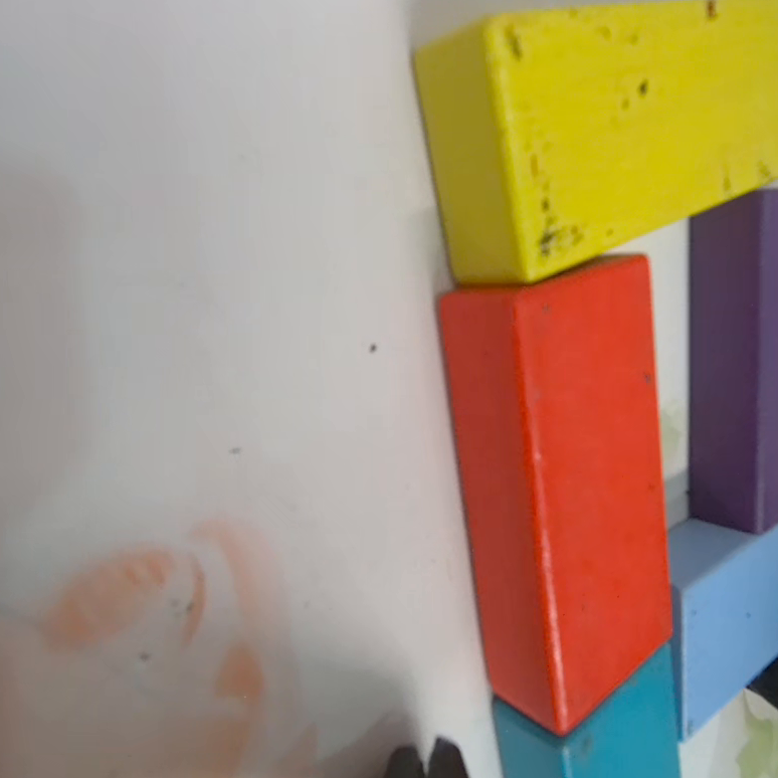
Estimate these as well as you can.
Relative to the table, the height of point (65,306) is 0 cm.
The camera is 7 cm above the table.
